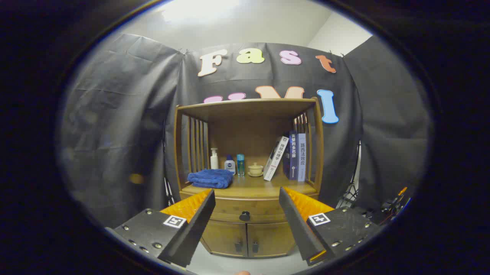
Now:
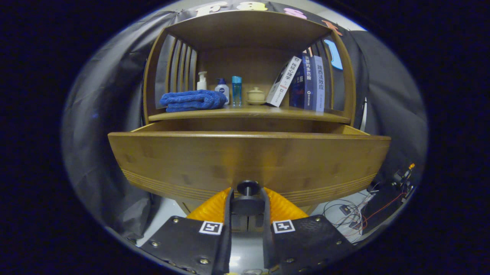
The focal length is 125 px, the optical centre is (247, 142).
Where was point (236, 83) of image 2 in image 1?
[240, 160]
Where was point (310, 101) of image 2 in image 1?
[294, 174]
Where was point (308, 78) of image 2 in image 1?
[293, 155]
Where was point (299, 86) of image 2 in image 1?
[287, 162]
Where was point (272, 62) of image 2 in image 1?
[268, 135]
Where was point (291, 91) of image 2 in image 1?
[283, 161]
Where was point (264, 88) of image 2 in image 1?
[262, 161]
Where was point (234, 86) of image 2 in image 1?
[239, 162]
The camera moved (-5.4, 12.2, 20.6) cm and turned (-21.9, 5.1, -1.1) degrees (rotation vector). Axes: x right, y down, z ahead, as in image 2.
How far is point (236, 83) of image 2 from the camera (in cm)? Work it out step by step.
Same point in image 1: (240, 160)
Lens distortion: too large to triangulate
Depth by eye: about 44.7 cm
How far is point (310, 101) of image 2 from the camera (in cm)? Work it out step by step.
Same point in image 1: (294, 174)
Lens distortion: too large to triangulate
Depth by eye: about 38.4 cm
